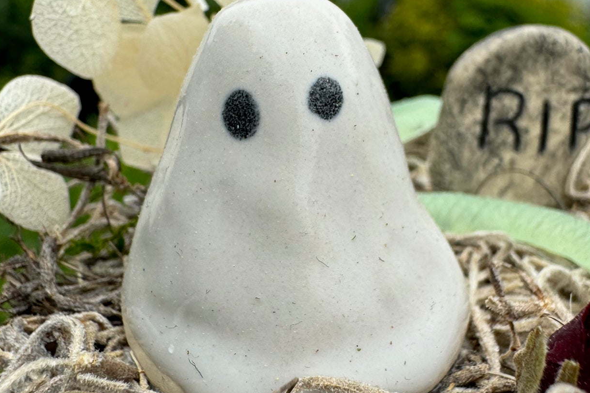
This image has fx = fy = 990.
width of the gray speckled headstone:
0.022 m.
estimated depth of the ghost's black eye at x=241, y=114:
0.091 m.
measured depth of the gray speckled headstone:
0.135 m.
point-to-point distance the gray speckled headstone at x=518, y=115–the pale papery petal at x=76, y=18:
0.060 m.
